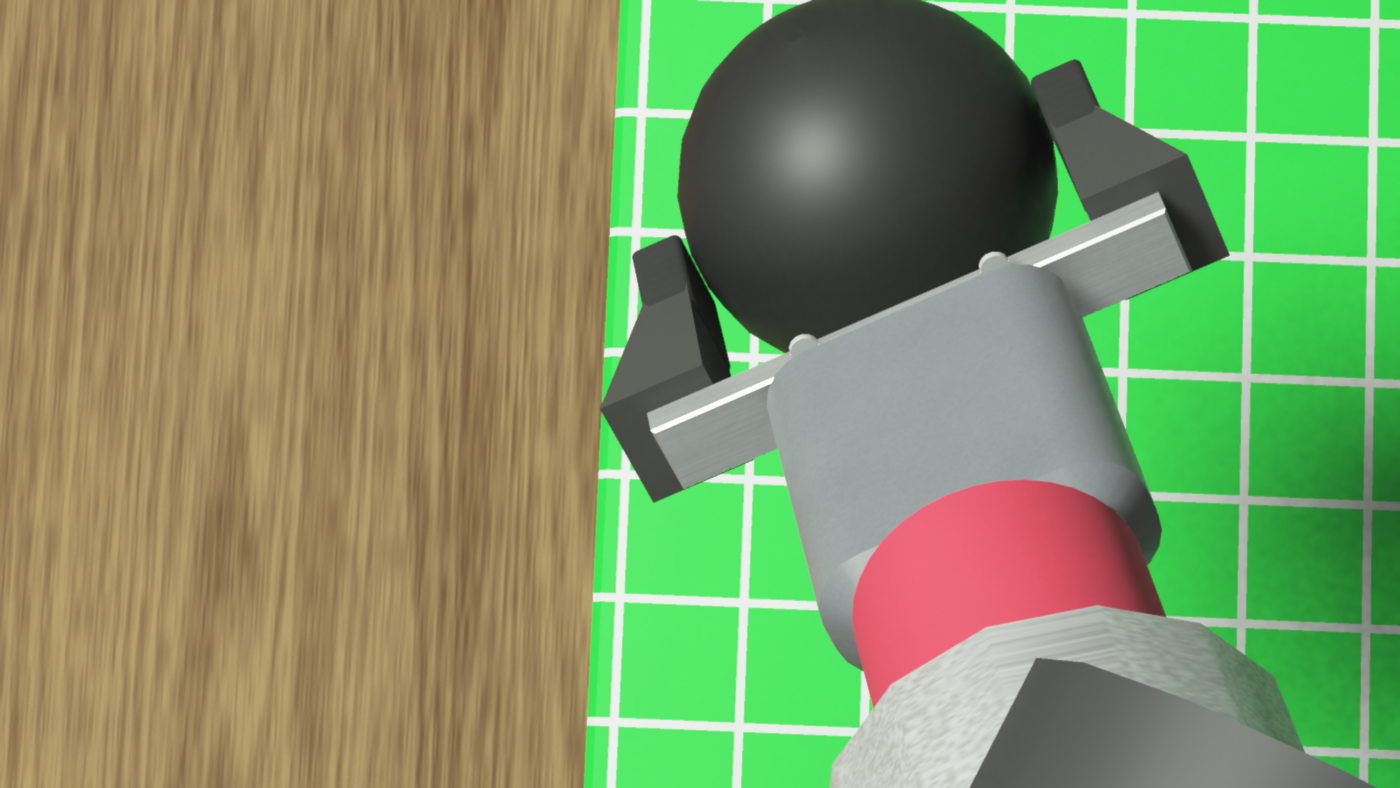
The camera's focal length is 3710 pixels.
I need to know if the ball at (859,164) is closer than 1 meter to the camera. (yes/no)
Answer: yes
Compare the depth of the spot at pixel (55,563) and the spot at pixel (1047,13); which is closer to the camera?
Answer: The spot at pixel (1047,13) is in front.
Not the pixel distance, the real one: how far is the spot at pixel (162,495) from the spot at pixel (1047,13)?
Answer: Estimated: 0.808 meters.
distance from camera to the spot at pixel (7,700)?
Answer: 1.593 meters or so.
